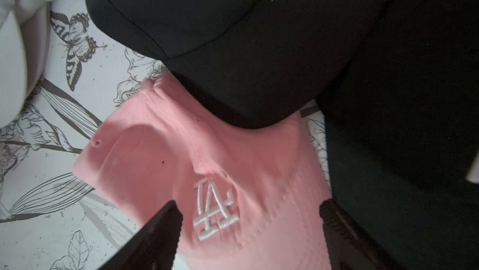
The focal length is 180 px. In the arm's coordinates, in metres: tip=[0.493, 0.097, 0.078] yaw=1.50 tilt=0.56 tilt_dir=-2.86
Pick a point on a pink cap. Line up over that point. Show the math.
Pink cap: pixel (165, 151)
Going straight down, the gripper lands at: (266, 174)
Offset right in the image ≈ -0.080 m
Offset up in the image ≈ 0.019 m
Image right, in the arm's axes = (cos(yaw), sin(yaw)) = (cos(1.50), sin(1.50)) = (0.071, 0.997)
Image up, in the arm's axes = (-sin(yaw), cos(yaw)) = (-0.997, 0.071)
Move = offset right × image right + offset up × image up = -0.080 × (0.071, 0.997) + 0.019 × (-0.997, 0.071) = (-0.025, -0.078) m
New position = tip + move = (0.493, 0.097) + (-0.025, -0.078) = (0.468, 0.019) m
Length of the move = √((-0.025)² + (-0.078)²) = 0.082 m
Already lined up (within 0.02 m)? 0.082 ≥ 0.02, so no
